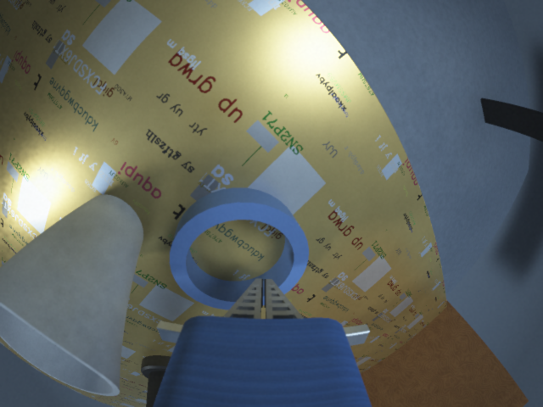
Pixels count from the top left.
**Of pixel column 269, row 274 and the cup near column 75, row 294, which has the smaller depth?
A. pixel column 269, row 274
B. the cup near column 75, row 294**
B.

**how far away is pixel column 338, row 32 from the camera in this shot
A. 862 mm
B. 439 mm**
A.

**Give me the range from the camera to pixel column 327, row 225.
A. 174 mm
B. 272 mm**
A.

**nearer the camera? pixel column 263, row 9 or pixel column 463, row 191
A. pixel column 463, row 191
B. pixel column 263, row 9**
B.

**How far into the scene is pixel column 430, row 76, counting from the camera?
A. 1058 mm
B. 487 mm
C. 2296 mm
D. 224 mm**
A.

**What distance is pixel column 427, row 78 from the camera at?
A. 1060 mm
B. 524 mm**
A.

